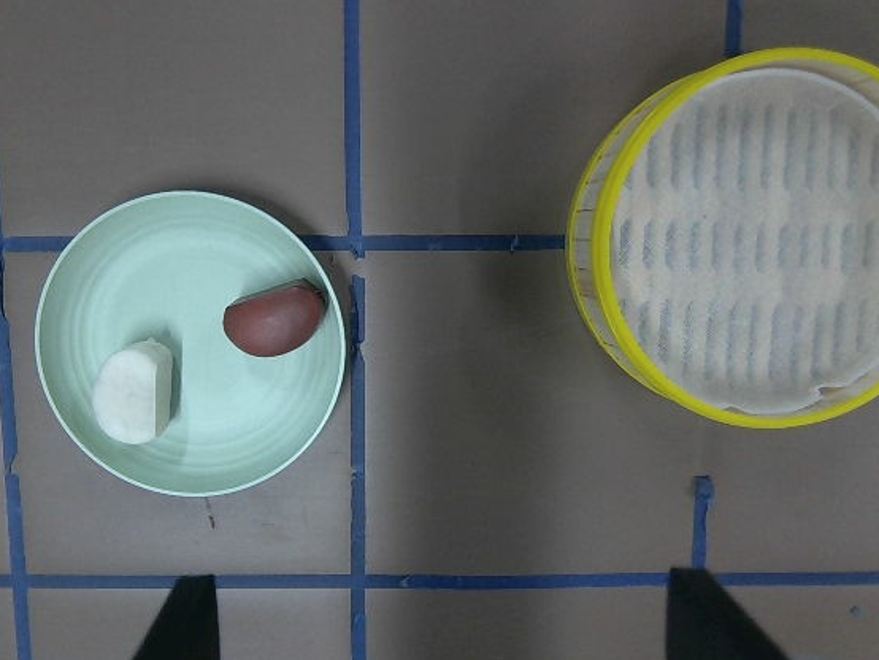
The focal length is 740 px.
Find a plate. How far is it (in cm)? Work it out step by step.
Location: (156, 270)
Opposite edges: (80, 234), (298, 452)
Size in pixels = √((298 - 80)² + (452 - 234)²) = 308 px
Actual size ≈ 19.6 cm
Depth = focal length × actual size / size in pixels = 740 × 19.6 / 308 = 47.1 cm
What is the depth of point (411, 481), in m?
0.511
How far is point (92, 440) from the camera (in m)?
0.482
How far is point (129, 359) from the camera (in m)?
0.459
